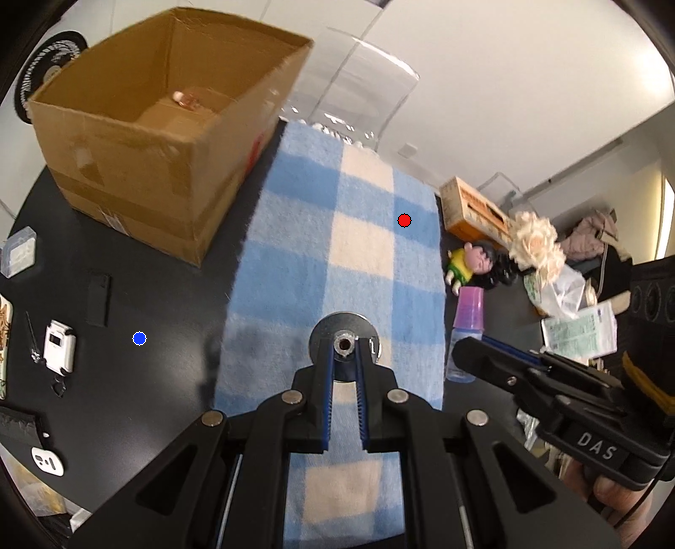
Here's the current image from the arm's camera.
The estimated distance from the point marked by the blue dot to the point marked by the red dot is 50 centimeters.
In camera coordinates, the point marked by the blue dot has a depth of 24 centimeters.
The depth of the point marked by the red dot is 51 centimeters.
